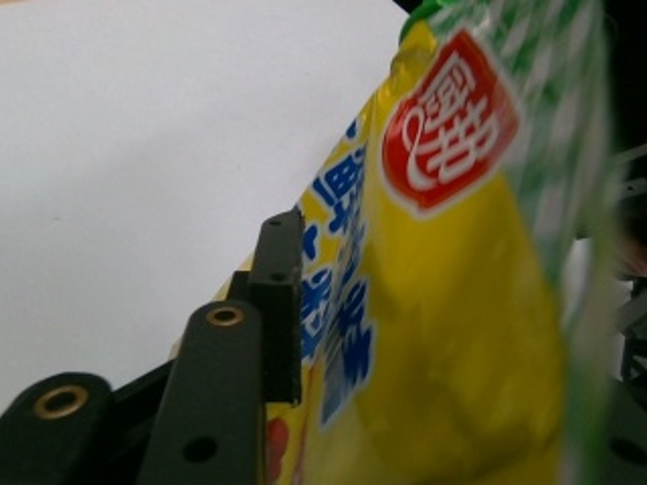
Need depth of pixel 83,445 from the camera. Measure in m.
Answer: 0.051 metres.
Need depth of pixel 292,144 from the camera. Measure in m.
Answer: 0.333 metres.
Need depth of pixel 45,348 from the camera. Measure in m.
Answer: 0.187 metres.
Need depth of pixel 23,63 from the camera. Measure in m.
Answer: 0.267 metres.
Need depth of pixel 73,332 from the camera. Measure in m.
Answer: 0.196 metres.
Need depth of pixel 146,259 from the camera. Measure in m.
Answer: 0.231 metres.
